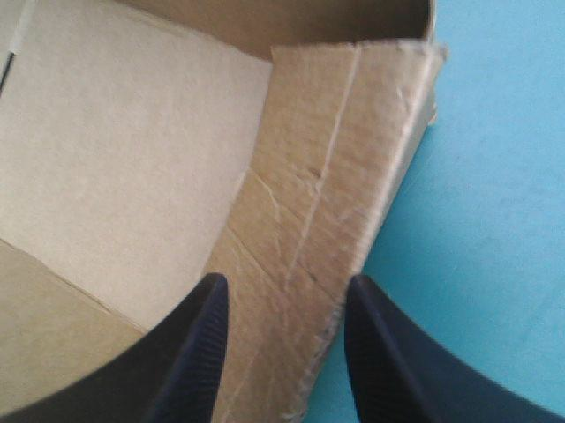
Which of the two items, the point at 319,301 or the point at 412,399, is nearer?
the point at 412,399

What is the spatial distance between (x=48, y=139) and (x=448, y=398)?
0.30 m

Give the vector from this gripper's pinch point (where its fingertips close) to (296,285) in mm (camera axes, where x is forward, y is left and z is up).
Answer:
(27, -4, 0)

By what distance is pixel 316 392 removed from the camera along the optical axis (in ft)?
0.80

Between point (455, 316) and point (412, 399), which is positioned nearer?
point (412, 399)

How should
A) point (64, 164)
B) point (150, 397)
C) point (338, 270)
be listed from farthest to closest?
point (64, 164), point (338, 270), point (150, 397)

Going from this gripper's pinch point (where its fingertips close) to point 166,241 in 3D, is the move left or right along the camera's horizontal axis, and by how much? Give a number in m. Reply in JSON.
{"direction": "left", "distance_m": 0.073}

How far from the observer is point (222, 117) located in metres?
0.26

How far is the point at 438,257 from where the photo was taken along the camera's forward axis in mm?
225

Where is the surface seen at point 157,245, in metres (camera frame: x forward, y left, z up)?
(0.272, 0.077, -0.034)

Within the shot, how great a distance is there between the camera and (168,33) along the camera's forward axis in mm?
275

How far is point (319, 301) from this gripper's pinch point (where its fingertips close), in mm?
16

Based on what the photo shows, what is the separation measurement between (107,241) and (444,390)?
25.5 centimetres

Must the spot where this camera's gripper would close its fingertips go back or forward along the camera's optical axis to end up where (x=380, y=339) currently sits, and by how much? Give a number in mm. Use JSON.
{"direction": "back", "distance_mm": 35}

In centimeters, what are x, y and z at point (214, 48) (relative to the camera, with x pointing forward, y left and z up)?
(26.5, 4.0, 8.7)

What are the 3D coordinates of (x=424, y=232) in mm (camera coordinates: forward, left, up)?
(228, -74, -21)

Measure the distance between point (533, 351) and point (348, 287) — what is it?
0.15 m

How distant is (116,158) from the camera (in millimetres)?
283

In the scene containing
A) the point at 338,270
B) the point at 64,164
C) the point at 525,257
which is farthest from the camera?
the point at 64,164

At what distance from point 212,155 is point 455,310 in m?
0.16

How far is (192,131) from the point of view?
268 millimetres

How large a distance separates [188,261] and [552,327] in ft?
0.64

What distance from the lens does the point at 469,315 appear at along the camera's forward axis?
0.722 ft

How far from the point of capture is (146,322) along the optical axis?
27.1cm

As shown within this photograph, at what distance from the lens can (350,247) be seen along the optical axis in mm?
128

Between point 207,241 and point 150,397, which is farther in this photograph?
point 207,241

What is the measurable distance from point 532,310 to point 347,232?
137mm
